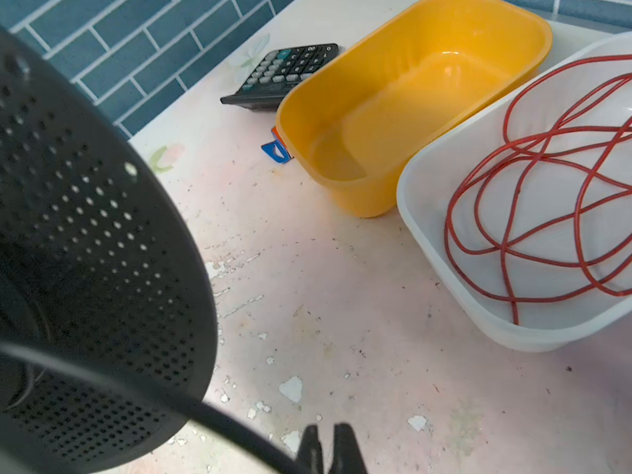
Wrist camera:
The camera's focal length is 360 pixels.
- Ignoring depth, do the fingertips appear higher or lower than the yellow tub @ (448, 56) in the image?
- lower
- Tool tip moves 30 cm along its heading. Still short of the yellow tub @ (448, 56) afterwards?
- yep
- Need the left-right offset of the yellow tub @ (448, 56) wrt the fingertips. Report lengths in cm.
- right by 15.1 cm
